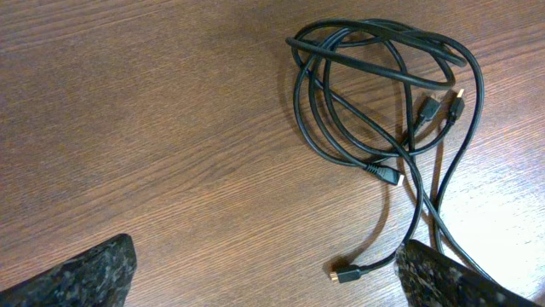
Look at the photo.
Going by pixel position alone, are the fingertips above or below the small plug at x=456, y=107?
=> below
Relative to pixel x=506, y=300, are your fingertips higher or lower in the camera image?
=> higher
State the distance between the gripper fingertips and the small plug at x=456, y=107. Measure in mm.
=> 272
